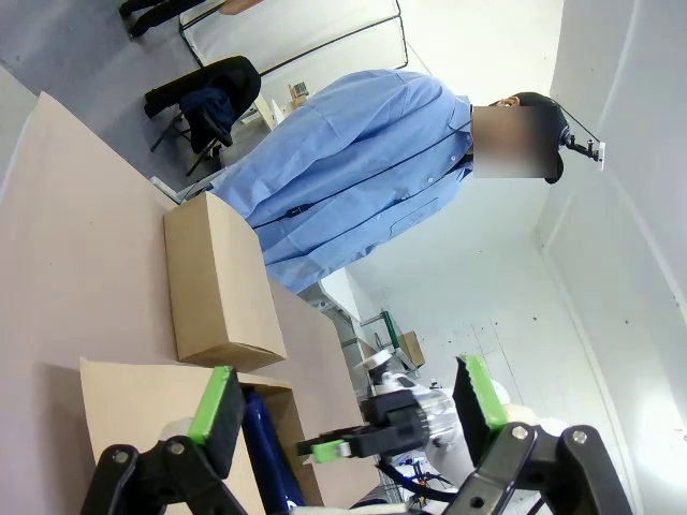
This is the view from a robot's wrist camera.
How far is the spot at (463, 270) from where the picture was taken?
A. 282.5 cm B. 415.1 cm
B
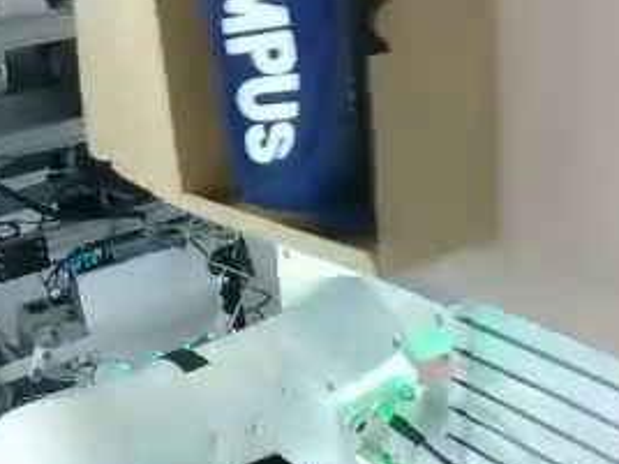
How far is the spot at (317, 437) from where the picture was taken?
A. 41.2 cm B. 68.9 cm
B
